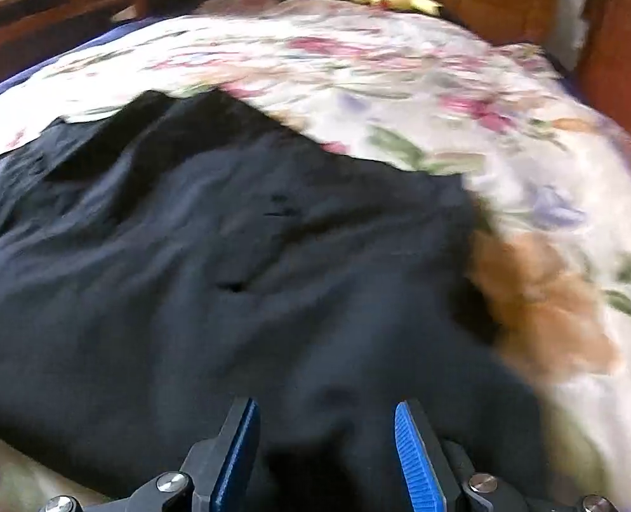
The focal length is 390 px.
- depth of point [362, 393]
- 5.5 inches
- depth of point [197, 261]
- 7.7 inches
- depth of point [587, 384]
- 8.2 inches
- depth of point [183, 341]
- 6.2 inches
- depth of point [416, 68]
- 29.9 inches
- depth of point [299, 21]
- 44.7 inches
